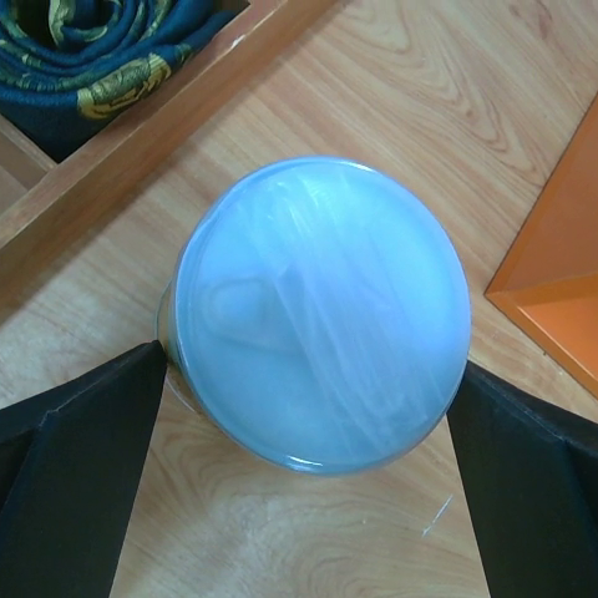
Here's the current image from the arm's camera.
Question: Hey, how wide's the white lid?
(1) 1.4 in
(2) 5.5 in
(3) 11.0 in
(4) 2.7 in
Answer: 4

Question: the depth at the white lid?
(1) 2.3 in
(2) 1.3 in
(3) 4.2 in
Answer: 3

